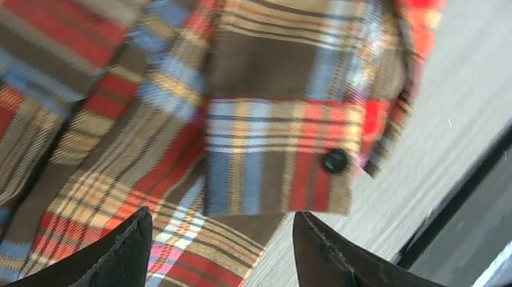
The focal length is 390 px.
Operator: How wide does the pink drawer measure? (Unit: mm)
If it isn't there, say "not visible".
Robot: not visible
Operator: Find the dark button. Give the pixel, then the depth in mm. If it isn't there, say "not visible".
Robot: <335, 161>, 175 millimeters
